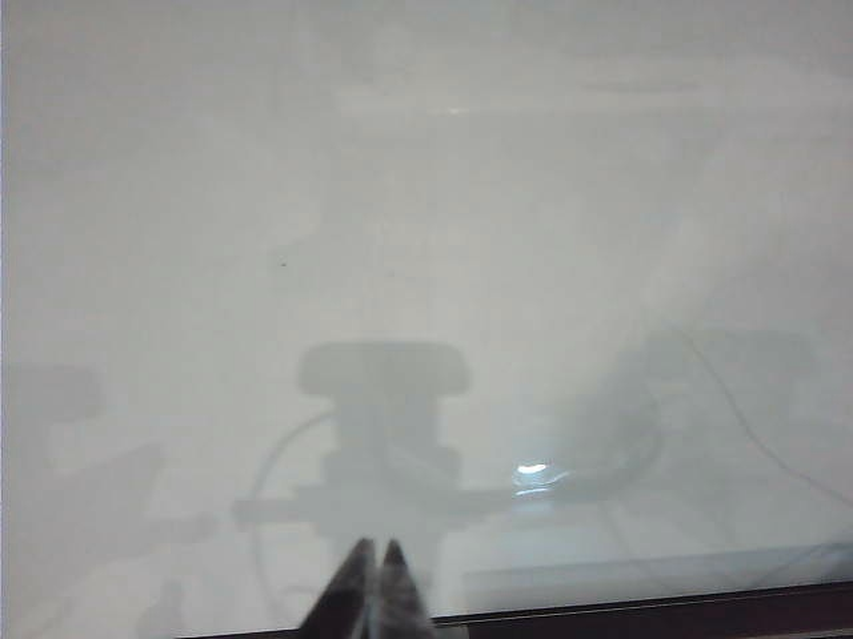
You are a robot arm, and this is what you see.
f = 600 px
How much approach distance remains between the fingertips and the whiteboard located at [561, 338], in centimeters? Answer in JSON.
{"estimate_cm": 19.2}
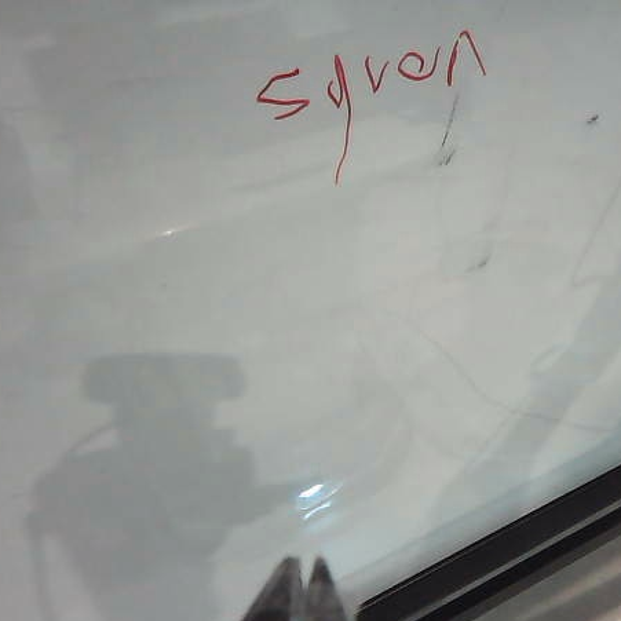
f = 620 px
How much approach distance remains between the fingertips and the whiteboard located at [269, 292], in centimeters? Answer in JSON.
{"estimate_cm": 25.7}
